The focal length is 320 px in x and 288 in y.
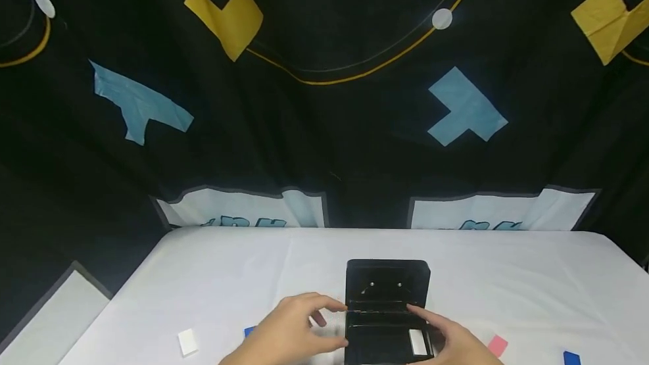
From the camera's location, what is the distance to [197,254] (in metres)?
0.67

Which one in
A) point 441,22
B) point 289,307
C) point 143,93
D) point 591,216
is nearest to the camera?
point 289,307

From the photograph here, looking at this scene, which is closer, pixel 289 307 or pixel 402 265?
pixel 289 307

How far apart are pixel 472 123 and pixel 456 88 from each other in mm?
79

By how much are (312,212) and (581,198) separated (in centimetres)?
57.9

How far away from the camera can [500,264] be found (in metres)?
0.60

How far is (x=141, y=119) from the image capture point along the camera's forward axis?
0.55 m

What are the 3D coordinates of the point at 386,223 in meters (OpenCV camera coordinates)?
(0.139, 0.103, 0.705)

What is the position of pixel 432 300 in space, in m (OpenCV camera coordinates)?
(0.190, 0.232, 0.538)

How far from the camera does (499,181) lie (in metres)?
0.61

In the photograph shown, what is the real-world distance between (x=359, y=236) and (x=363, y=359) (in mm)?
303

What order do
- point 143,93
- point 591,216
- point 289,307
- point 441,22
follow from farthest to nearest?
point 591,216 > point 143,93 > point 441,22 > point 289,307

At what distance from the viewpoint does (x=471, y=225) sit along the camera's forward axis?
0.71m

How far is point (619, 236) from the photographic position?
2.019 ft

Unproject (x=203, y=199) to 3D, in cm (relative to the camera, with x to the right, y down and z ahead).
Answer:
(-25.3, 4.1, 70.1)

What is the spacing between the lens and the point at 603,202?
2.033ft

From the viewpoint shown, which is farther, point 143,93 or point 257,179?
point 257,179

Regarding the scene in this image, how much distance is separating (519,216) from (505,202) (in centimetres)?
6.7

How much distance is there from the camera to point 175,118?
0.57 meters

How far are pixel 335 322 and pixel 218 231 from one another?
1.217ft

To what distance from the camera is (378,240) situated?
27.09 inches

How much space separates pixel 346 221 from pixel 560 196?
1.522ft

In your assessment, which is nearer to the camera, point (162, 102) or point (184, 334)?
point (184, 334)
